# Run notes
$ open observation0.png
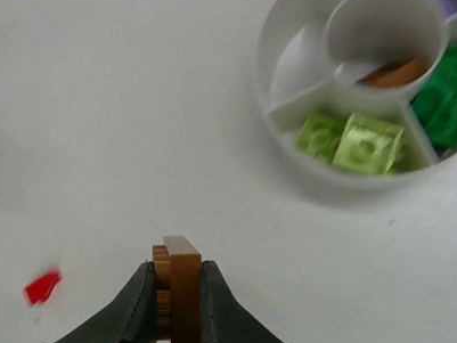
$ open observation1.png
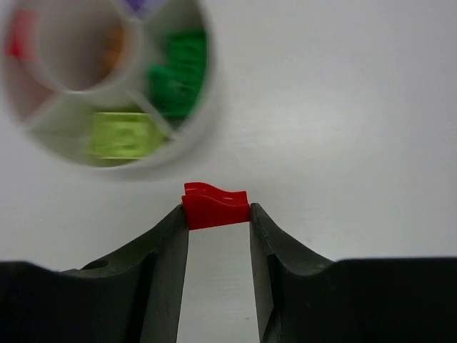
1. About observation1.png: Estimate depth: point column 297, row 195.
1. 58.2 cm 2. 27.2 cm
2
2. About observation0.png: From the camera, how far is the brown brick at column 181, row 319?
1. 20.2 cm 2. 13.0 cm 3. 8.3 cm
2
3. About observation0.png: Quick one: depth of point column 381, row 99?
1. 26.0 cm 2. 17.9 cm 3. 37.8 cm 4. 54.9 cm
1
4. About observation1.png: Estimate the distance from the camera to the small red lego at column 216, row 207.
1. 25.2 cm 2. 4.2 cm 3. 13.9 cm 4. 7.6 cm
3
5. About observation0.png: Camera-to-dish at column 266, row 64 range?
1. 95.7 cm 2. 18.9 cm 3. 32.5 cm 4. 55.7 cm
3
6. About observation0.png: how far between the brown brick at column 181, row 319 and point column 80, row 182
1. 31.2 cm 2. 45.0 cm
1
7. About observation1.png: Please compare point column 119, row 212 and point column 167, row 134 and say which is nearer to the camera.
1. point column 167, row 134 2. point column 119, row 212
1
